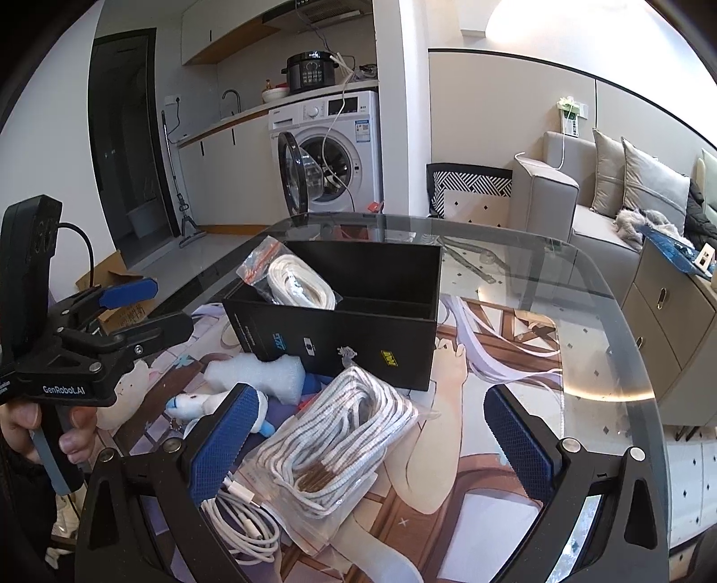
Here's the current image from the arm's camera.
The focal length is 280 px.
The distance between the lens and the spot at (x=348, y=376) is 16.3 centimeters.
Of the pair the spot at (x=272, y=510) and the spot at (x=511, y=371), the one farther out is the spot at (x=511, y=371).
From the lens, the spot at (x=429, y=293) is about 28.6 centimeters away.
